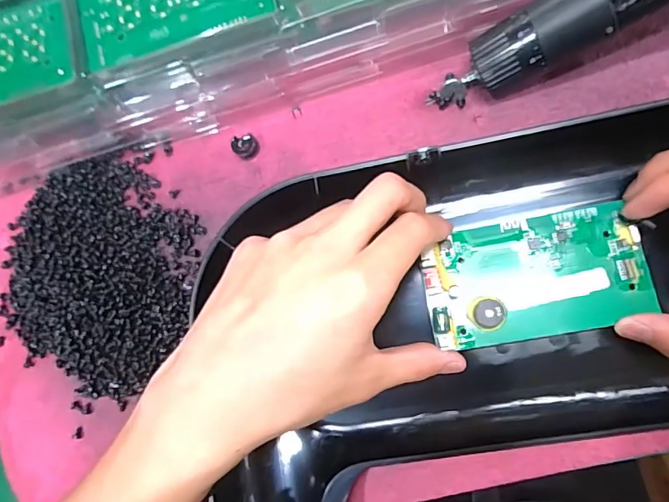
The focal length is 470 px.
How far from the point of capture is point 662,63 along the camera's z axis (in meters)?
0.250

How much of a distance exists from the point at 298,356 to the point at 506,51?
0.179 metres

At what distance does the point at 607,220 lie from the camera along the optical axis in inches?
9.22

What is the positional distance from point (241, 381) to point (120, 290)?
12.5 centimetres

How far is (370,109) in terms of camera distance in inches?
10.63

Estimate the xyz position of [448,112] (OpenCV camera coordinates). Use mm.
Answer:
(64, -78, 265)

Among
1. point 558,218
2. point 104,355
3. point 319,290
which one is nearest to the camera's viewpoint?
point 319,290

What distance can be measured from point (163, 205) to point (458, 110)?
0.590 ft

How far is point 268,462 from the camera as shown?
0.800 ft

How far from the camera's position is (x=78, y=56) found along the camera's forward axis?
10.04 inches

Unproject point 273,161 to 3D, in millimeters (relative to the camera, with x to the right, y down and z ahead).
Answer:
(-35, -52, 274)

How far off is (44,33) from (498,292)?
0.923 feet

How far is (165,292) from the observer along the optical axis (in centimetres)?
27.1

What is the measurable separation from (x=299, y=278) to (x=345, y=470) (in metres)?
0.108

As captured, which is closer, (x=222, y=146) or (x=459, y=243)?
(x=459, y=243)

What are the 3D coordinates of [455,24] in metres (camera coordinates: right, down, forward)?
(0.065, -0.121, 0.254)

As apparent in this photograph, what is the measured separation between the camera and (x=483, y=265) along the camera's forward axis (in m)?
0.241

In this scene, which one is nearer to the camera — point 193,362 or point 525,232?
point 193,362

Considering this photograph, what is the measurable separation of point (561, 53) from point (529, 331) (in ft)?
0.449

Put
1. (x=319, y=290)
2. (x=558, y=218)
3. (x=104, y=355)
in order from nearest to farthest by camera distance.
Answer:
(x=319, y=290), (x=558, y=218), (x=104, y=355)

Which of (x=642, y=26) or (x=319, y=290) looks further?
(x=642, y=26)

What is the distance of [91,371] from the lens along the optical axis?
27.3 cm

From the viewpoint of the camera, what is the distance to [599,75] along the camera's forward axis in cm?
25.6
